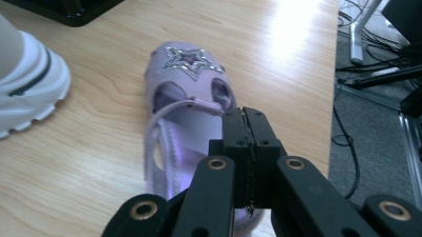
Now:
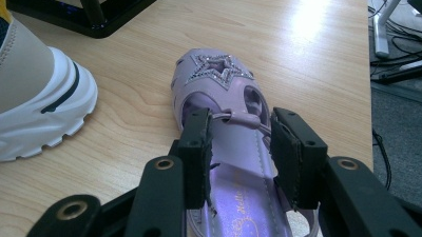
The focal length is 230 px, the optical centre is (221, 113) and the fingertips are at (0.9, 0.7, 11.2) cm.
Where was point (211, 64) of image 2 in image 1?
[183, 57]
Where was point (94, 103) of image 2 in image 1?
[66, 90]
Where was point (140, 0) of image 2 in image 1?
out of view
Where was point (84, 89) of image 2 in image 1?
[56, 75]
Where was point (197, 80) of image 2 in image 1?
[168, 71]
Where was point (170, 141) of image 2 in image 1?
[142, 129]
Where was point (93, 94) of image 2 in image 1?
[65, 81]
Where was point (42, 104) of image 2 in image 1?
[10, 87]
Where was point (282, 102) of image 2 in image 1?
[251, 97]
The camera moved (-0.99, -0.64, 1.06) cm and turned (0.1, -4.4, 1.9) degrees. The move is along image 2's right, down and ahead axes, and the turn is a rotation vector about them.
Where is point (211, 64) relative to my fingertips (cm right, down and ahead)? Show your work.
Match in image 1: (183, 57)
Lens distortion: small
With the camera's turn undone = (183, 57) rotated by (-0.1, 4.4, -1.9) degrees = (199, 59)
Parallax in x = 199 - 211 = -12 px
Pixels from centre = 199 - 221 = -22 px
Depth = (focal length * move right - pixels from centre * move ahead) / parallax = (230 * (-0.99) - (-22) * 1.06) / (-12) = (-227.7 - (-23.32)) / (-12) = -204.38 / (-12) = 17.0 cm
Right of the camera = (x - centre x) * depth / focal length = (211 - 221) * 17.0 / 230 = -0.7 cm
Down from the camera = (y - centre y) * depth / focal length = (64 - 113) * 17.0 / 230 = -3.6 cm
From the fingertips = (right, down, depth) - fingertips = (-0.7, -3.6, 17.0) - (0.9, 0.7, 11.2) = (-1.6, -4.3, 5.8) cm
Between the fingers? no
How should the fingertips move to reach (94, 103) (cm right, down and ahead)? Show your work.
Match in image 1: (66, 90)
Lens distortion: small
With the camera's turn undone = (66, 90) rotated by (-0.1, 4.4, -1.9) degrees = (90, 96)
Parallax in y = 96 - 103 = -7 px, too small to triangulate
Estimated depth ≈ 18.2 cm
Right of the camera ≈ -10.2 cm
Down from the camera ≈ -0.8 cm
From the fingertips = (right, down, depth) - fingertips = (-10.2, -0.8, 18.2) - (0.9, 0.7, 11.2) = (-11.1, -1.5, 7.0) cm
Between the fingers? no
